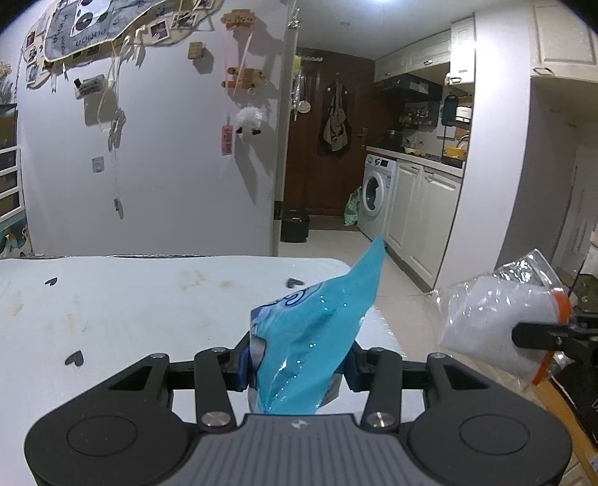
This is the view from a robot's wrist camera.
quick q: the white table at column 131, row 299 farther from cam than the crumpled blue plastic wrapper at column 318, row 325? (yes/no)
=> yes
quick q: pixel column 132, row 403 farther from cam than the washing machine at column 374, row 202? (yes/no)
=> no
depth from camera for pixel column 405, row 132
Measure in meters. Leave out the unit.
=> 2.720
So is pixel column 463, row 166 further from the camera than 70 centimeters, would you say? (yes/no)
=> yes
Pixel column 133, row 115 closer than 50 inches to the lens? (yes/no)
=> yes
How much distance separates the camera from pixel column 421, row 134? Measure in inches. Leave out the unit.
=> 96.0
